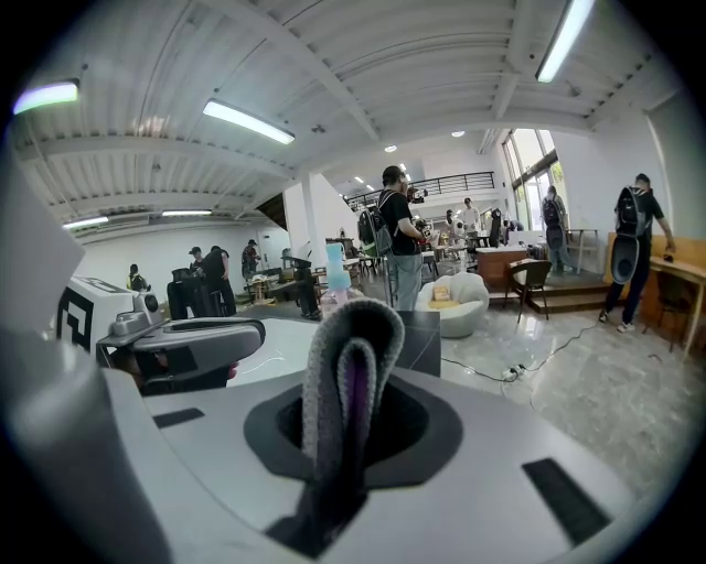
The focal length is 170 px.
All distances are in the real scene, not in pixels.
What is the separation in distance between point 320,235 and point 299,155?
162.7 cm

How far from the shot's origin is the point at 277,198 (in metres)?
3.961

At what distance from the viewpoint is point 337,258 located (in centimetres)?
18.7

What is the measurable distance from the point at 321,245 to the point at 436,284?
92.39 inches

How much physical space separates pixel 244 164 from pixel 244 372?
336.5 cm

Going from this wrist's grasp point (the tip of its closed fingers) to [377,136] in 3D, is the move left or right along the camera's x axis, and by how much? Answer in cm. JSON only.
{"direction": "right", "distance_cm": 33.7}

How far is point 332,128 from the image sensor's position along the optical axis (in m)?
2.013

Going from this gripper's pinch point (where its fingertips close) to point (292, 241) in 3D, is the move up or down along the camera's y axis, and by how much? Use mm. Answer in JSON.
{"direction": "up", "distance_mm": 1059}

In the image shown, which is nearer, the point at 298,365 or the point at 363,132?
the point at 298,365

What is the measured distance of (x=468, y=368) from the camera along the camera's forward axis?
106.7 centimetres

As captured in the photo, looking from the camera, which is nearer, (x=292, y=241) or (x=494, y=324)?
(x=494, y=324)

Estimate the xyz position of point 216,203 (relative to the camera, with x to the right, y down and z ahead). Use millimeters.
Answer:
(-3364, -1916, 3068)

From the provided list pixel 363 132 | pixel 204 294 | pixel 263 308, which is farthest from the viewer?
pixel 363 132

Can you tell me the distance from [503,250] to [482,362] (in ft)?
4.934

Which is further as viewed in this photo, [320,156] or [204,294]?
[320,156]

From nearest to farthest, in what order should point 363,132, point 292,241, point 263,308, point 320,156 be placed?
point 263,308 < point 363,132 < point 320,156 < point 292,241

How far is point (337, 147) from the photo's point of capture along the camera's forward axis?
2525mm

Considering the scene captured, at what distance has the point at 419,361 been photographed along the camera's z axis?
254 millimetres

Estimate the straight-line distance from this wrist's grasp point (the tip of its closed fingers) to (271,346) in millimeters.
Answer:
367

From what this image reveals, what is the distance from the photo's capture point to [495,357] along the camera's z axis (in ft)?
3.523

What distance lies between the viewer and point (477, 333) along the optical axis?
57.87 inches

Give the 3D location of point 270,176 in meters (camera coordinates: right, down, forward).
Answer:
(-1.933, -2.384, 3.119)

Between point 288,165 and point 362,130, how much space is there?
166.1 cm

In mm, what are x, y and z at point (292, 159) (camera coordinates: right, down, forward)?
(-1240, -2395, 2665)

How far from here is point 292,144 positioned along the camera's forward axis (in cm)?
224.0

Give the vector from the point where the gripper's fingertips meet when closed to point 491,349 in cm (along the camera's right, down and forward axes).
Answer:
(119.4, 53.9, 107.4)

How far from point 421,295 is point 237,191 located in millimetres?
4667
